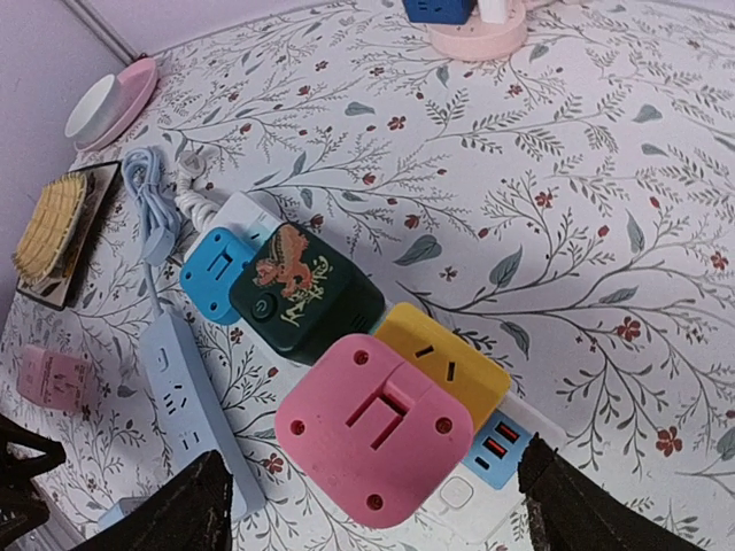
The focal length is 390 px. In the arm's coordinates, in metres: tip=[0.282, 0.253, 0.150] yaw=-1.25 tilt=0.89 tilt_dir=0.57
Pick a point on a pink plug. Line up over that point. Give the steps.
Pink plug: at (365, 424)
Going straight down, the gripper lands at: (404, 462)
Offset right in the image ≈ -0.013 m
Offset up in the image ≈ 0.015 m
Image right, in the arm's axes = (cos(yaw), sin(yaw)) = (cos(-1.25), sin(-1.25)) = (0.315, -0.949)
Image up, in the arm's axes = (-sin(yaw), cos(yaw)) = (0.949, 0.315)
Move = offset right × image right + offset up × image up = -0.013 × (0.315, -0.949) + 0.015 × (0.949, 0.315) = (0.010, 0.017) m
Target = tip + move = (0.282, 0.253) + (0.010, 0.017) = (0.292, 0.270) m
Distance to move = √(0.010² + 0.017²) = 0.01972 m
Lined up before moving (within 0.02 m)? 0.01972 < 0.02, so yes
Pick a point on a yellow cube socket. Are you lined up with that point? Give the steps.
Yellow cube socket: at (461, 370)
Going straight down, the gripper lands at: (404, 462)
Offset right in the image ≈ 0.020 m
Offset up in the image ≈ 0.035 m
Image right, in the arm's axes = (cos(yaw), sin(yaw)) = (cos(-1.25), sin(-1.25)) = (0.315, -0.949)
Image up, in the arm's axes = (-sin(yaw), cos(yaw)) = (0.949, 0.315)
Move = offset right × image right + offset up × image up = 0.020 × (0.315, -0.949) + 0.035 × (0.949, 0.315) = (0.040, -0.008) m
Target = tip + move = (0.282, 0.253) + (0.040, -0.008) = (0.322, 0.245) m
Distance to move = √(0.040² + (-0.008)²) = 0.041 m
Lined up (within 0.02 m)? 0.041 ≥ 0.02, so no
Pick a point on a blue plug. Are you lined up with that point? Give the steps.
Blue plug: at (221, 257)
Going straight down, the gripper lands at: (404, 462)
Offset right in the image ≈ -0.138 m
Offset up in the image ≈ 0.129 m
Image right, in the arm's axes = (cos(yaw), sin(yaw)) = (cos(-1.25), sin(-1.25)) = (0.315, -0.949)
Image up, in the arm's axes = (-sin(yaw), cos(yaw)) = (0.949, 0.315)
Move = offset right × image right + offset up × image up = -0.138 × (0.315, -0.949) + 0.129 × (0.949, 0.315) = (0.079, 0.172) m
Target = tip + move = (0.282, 0.253) + (0.079, 0.172) = (0.361, 0.425) m
Distance to move = √(0.079² + 0.172²) = 0.189 m
Lined up (within 0.02 m)? 0.189 ≥ 0.02, so no
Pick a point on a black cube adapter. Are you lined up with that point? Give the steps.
Black cube adapter: at (302, 295)
Going straight down, the gripper lands at: (404, 462)
Offset right in the image ≈ -0.049 m
Offset up in the image ≈ 0.075 m
Image right, in the arm's axes = (cos(yaw), sin(yaw)) = (cos(-1.25), sin(-1.25)) = (0.315, -0.949)
Image up, in the arm's axes = (-sin(yaw), cos(yaw)) = (0.949, 0.315)
Move = offset right × image right + offset up × image up = -0.049 × (0.315, -0.949) + 0.075 × (0.949, 0.315) = (0.056, 0.070) m
Target = tip + move = (0.282, 0.253) + (0.056, 0.070) = (0.338, 0.323) m
Distance to move = √(0.056² + 0.070²) = 0.090 m
Lined up (within 0.02 m)? 0.090 ≥ 0.02, so no
